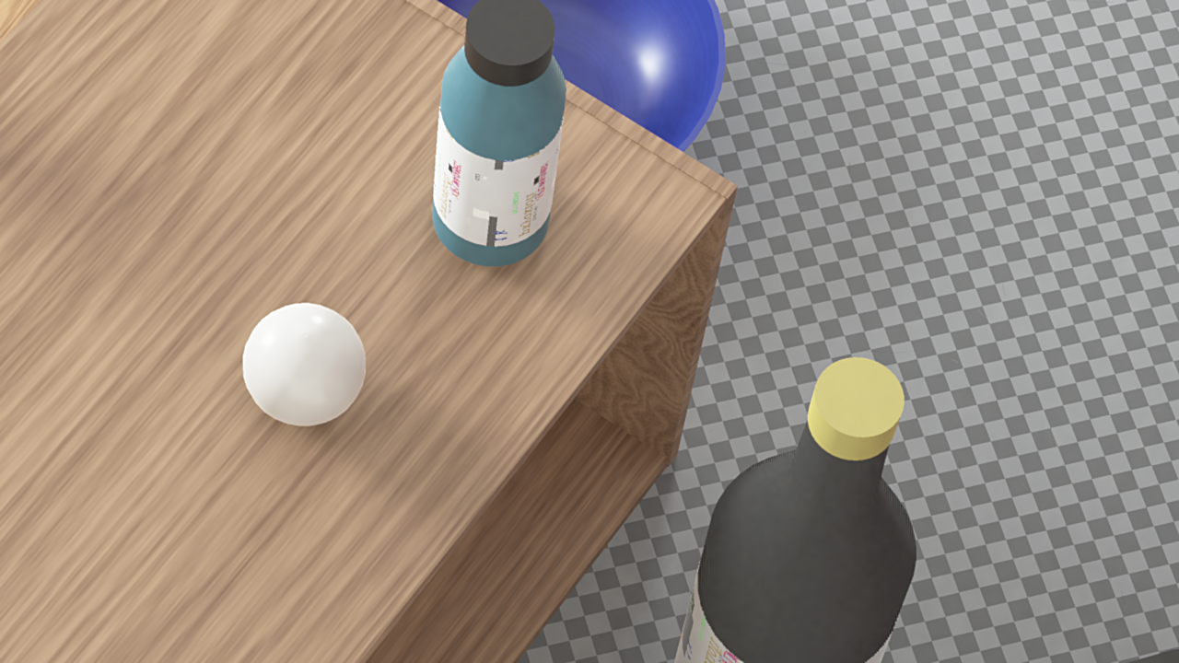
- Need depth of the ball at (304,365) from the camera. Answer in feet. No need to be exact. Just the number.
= 4
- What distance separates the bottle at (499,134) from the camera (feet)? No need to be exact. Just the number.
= 4
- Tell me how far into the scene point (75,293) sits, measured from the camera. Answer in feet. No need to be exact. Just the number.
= 4
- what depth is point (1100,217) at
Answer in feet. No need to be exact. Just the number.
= 5
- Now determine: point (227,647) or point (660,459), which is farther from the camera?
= point (660,459)
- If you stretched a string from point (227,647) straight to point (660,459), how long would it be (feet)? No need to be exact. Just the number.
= 1
